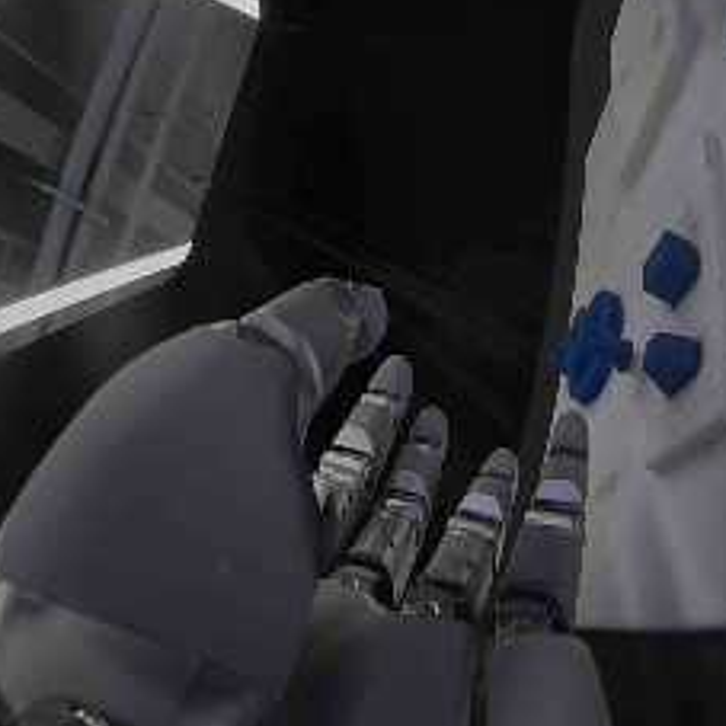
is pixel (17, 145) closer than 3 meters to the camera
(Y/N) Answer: Y.
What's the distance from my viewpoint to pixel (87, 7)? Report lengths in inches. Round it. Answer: 64 inches.
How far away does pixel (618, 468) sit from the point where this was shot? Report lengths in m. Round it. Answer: 0.18 meters.
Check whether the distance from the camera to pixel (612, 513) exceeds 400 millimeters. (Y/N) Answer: N.
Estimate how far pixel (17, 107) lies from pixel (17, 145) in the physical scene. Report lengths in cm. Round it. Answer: 16 centimeters.
